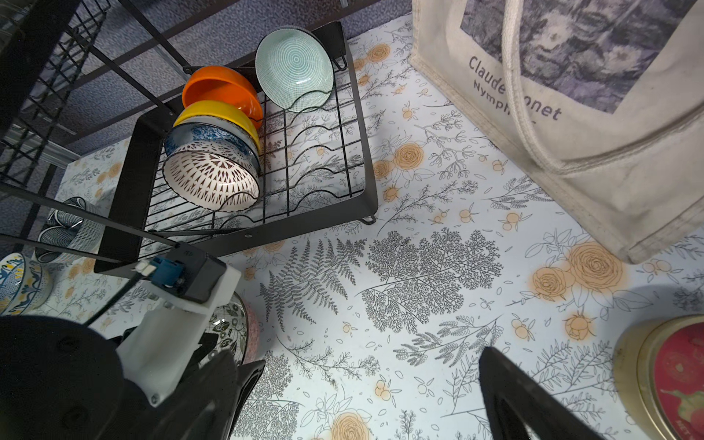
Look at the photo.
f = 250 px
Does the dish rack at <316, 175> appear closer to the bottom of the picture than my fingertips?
no
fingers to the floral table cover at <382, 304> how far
19.0 cm
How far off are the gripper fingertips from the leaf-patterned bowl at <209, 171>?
36.6 cm
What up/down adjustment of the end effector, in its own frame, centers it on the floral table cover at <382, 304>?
11.5 cm down
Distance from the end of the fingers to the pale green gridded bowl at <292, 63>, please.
40.6 cm
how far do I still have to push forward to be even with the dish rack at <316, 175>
29.4 cm
